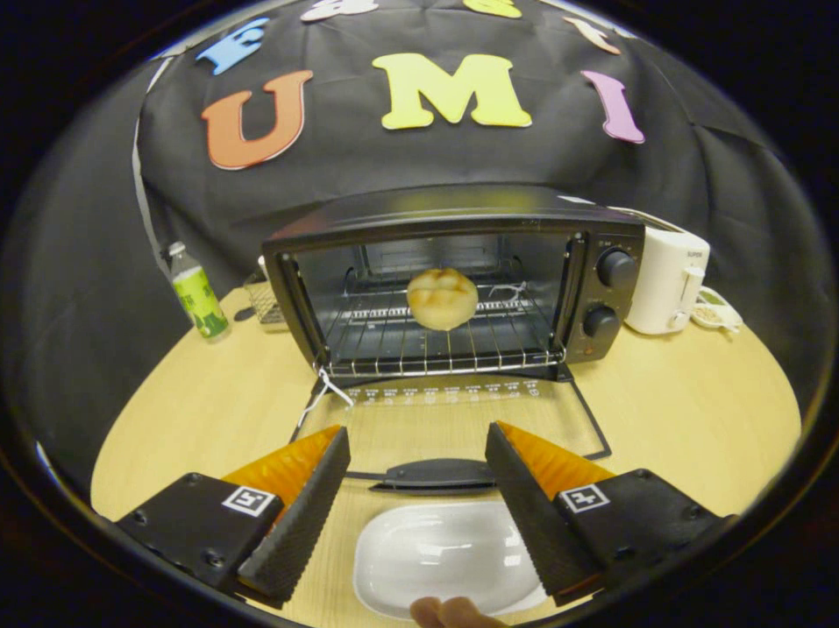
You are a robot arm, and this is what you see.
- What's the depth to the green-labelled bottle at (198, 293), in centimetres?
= 35.6
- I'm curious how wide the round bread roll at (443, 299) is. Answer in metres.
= 0.065
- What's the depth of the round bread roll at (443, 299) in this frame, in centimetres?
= 24.6
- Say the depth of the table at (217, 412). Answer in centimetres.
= 27.3
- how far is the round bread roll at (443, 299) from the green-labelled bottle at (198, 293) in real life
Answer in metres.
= 0.385
